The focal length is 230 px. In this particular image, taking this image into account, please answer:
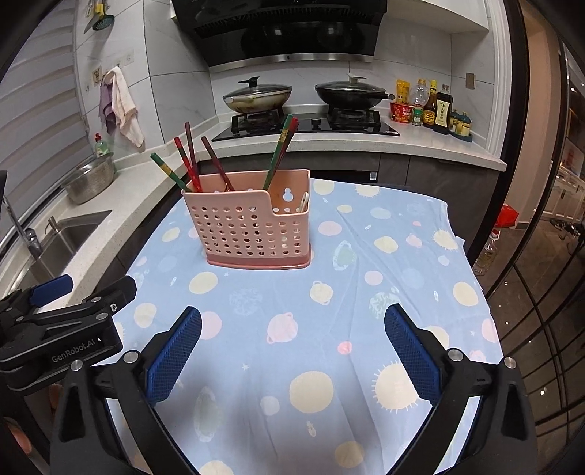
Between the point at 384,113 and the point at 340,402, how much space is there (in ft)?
4.42

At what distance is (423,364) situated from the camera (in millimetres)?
61

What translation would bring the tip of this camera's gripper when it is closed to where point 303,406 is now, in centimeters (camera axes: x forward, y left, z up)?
(8.0, -1.0, -14.6)

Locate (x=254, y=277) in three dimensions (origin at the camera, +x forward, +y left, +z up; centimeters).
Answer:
(35.9, 6.4, -5.1)

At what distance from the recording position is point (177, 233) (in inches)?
17.68

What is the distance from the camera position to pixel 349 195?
1.694 ft

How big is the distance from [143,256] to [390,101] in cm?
133.7

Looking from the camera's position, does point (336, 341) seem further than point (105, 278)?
No

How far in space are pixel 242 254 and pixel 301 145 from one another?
1.689 feet

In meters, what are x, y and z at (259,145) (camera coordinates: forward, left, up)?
(0.724, 0.119, 0.346)

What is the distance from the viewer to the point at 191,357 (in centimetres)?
25.6

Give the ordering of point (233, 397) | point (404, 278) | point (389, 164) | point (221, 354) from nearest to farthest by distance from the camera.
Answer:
point (233, 397), point (221, 354), point (404, 278), point (389, 164)

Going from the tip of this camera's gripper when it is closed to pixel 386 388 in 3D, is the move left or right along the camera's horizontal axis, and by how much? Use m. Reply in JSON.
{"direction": "right", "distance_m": 0.109}

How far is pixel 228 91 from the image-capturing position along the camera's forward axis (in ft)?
3.46

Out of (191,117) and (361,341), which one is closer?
(361,341)

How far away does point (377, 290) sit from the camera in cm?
32.3

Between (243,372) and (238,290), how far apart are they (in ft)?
0.43

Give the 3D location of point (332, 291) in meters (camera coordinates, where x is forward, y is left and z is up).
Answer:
(0.329, -0.057, -0.068)

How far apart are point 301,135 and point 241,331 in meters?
0.70

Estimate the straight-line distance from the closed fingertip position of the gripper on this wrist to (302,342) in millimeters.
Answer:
168

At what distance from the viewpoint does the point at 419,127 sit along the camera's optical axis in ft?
3.01

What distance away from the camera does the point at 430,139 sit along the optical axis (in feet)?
2.47

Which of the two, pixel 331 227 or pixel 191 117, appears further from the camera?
pixel 191 117

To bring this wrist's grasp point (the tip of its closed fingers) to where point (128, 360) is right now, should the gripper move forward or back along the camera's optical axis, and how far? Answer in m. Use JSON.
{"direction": "back", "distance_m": 0.074}

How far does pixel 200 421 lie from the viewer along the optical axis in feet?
0.63

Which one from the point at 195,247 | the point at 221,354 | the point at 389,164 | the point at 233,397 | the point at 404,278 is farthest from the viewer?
the point at 389,164

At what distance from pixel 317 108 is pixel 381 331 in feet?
3.95
